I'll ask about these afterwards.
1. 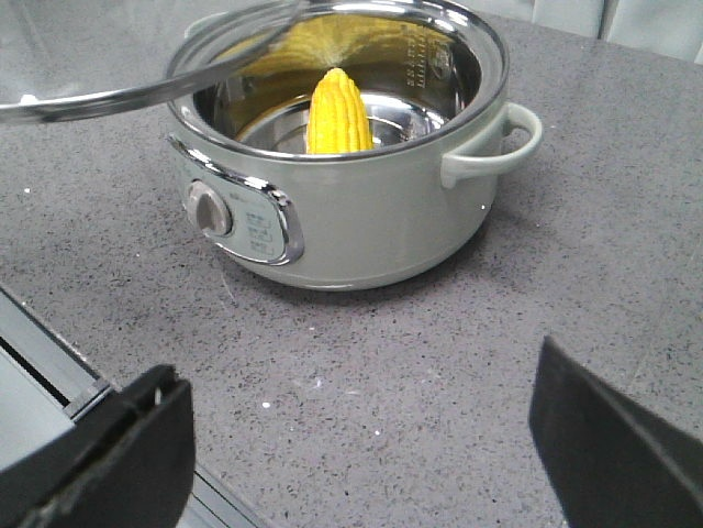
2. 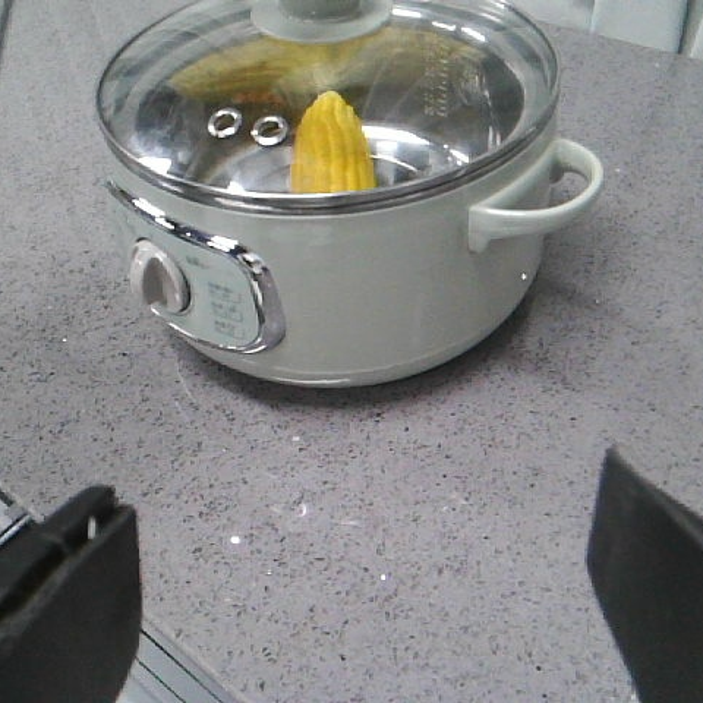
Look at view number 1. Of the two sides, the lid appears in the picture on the left.
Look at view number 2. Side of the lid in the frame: right.
